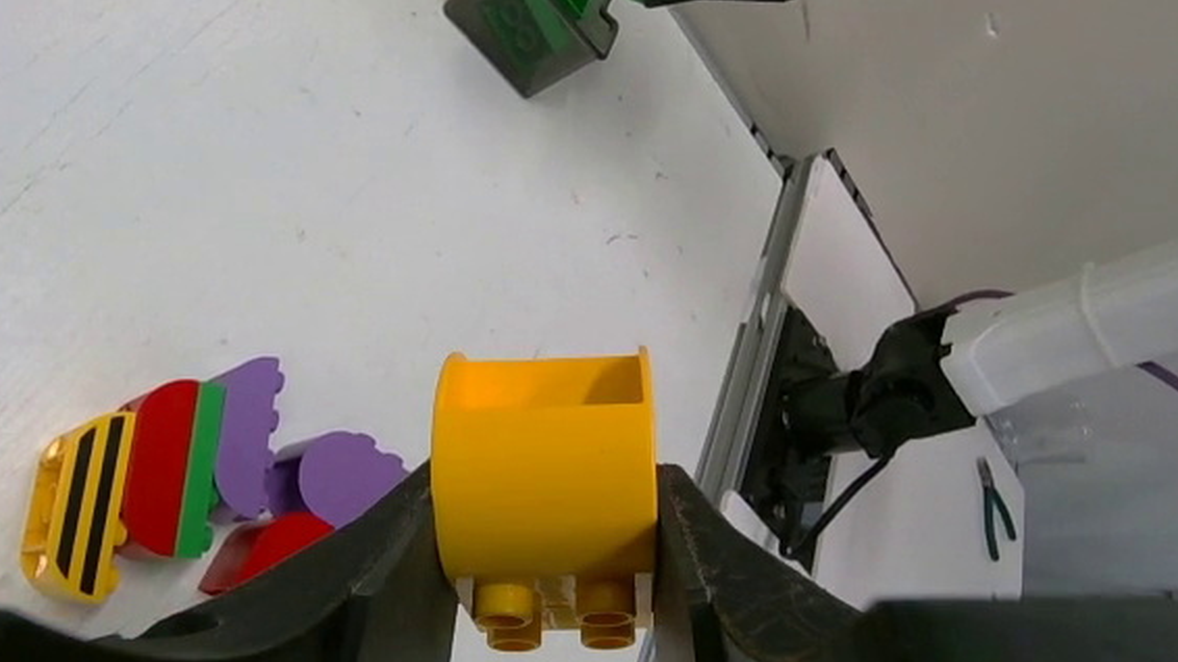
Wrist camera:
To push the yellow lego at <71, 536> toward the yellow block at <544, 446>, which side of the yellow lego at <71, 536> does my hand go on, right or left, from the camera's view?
Left
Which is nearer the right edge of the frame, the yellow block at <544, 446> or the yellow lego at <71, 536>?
The yellow block
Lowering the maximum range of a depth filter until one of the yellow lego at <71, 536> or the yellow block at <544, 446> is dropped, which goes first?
The yellow lego
